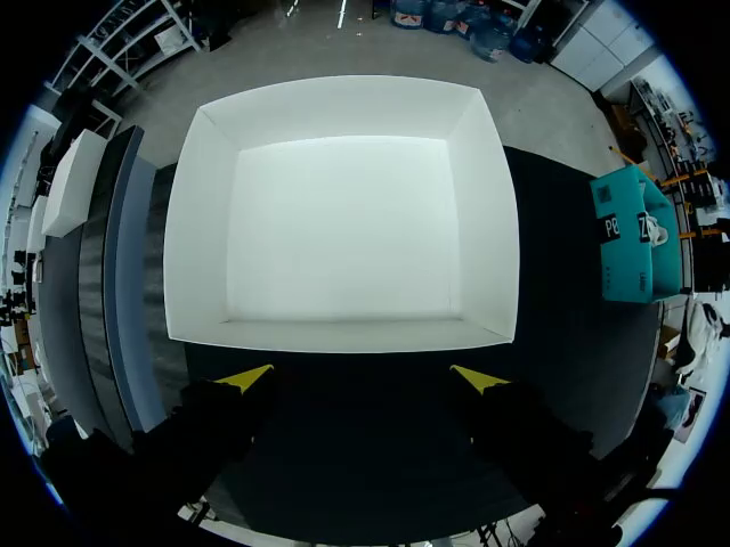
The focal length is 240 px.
Q1. Give me the direct distance from the point at <368, 367> to the point at <333, 185>. Use centimeters. Roughly is fine. Leave out the unit.
A1. 28

Q2. what is distance of the point at <333, 185> to the camera
Use centimeters. Roughly is fine. Leave out the unit.
A2. 35

Q3. I'm wondering how far the point at <281, 411> is from the point at <449, 473>. Use centimeters. Roughly is fine. Leave out the unit.
A3. 36

Q4. does the point at <368, 367> exceed 27 centimeters in distance from the camera
(yes/no)
A4. Yes.

Q5. Of the two, the point at <169, 218> and the point at <428, 194>, which one is farther back?
A5. point at <428, 194>

Q6. Tell me how far into the scene the point at <281, 411> sits, measured from the camera. Use centimeters. Roughly is fine. Leave out the unit.
A6. 35

